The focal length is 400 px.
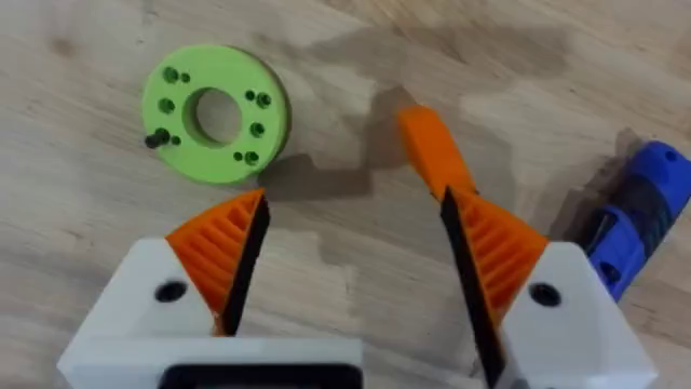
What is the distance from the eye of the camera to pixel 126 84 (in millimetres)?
259

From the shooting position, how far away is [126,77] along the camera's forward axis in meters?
0.258

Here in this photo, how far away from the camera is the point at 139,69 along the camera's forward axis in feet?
0.845

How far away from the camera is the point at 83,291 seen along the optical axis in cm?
28.9
